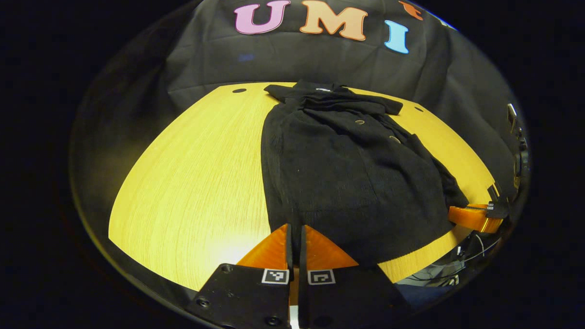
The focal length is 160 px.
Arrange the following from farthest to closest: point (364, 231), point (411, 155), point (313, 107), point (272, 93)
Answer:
point (272, 93) → point (313, 107) → point (411, 155) → point (364, 231)

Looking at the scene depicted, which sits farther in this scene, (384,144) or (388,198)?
(384,144)

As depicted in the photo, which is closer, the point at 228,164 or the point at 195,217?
the point at 195,217

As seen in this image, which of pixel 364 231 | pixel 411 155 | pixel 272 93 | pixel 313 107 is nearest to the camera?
pixel 364 231

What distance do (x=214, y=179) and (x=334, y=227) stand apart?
14.9 centimetres

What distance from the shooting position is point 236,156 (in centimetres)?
20.3

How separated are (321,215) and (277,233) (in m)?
0.05

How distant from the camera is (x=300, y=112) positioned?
271mm

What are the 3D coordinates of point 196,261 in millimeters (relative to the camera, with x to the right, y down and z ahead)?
(-94, 105, 96)

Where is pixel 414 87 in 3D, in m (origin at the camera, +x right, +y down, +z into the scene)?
(0.657, -0.479, 0.522)

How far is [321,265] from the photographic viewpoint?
0.08 meters

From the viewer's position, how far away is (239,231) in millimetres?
128

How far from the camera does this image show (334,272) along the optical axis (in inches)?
2.44

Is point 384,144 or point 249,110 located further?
point 249,110

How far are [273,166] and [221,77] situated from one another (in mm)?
770

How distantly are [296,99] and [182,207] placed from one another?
29.7cm

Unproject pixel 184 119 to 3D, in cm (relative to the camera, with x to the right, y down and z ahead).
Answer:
(-27.7, -12.9, 30.2)

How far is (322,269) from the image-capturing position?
7.2cm

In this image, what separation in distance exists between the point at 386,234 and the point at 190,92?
3.300ft

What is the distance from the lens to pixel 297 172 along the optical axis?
0.576 feet

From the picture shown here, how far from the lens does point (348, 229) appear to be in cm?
12.6

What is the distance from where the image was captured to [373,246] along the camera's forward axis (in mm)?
110

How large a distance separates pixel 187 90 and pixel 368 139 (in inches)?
36.66
